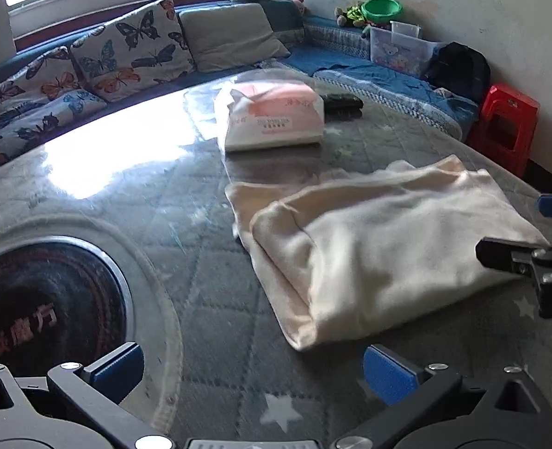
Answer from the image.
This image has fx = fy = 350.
Give me the depth of the point at (212, 408). Measure in centimeters. A rough figure will do.
18cm
What is the depth value of the point at (53, 264)? Measure in centimeters. A rough figure will do.
26cm
camera to the point at (49, 104) distance pls
Measure in centimeters. A rough figure will do.
124cm
the depth at the point at (282, 172)? Measure in centimeters. A rough figure will do.
36cm
Give me the range from the camera to the point at (3, 146). Measure in centimeters. A rough figure will do.
106cm
What is the true 3D distance from the point at (288, 407) to the point at (53, 264)? Measure in centimeters. A rough figure will do.
24cm
i need the depth for the point at (227, 15)
Measure in centimeters. A rough figure will do.
179cm
